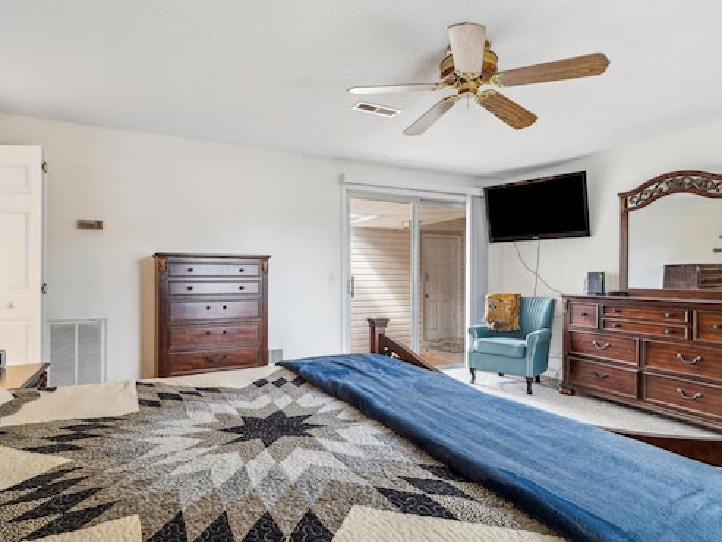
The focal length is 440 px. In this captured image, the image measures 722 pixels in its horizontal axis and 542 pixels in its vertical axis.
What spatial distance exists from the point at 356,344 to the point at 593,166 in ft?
10.4

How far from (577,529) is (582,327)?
12.5 feet

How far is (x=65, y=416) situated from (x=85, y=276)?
2726 mm

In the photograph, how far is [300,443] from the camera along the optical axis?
1262mm

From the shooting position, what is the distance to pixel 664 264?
13.2ft

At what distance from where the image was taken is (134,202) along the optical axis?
156 inches

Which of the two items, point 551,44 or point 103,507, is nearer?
point 103,507

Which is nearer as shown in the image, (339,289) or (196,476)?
(196,476)

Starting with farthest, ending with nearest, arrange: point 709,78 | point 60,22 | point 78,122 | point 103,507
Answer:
point 78,122 → point 709,78 → point 60,22 → point 103,507

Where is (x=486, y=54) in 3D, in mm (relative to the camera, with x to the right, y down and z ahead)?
(659, -1133, 2334)

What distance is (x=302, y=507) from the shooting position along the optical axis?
91 centimetres

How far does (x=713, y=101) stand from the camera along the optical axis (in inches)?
128

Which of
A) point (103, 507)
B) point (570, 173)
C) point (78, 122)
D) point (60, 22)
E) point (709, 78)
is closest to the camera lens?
point (103, 507)

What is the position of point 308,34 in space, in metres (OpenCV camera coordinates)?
(-0.28, -1.24, 2.33)

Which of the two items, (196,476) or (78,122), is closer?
(196,476)

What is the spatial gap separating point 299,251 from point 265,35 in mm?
2555

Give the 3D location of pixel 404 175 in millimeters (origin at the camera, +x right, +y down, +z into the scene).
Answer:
(516, -1135, 5253)

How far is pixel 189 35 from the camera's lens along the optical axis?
92.6 inches

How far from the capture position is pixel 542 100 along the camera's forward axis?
126 inches

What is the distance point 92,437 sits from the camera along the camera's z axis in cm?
129

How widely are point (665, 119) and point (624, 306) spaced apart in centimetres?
158

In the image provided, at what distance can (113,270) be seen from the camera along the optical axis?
3883mm

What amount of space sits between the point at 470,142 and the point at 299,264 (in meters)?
2.09
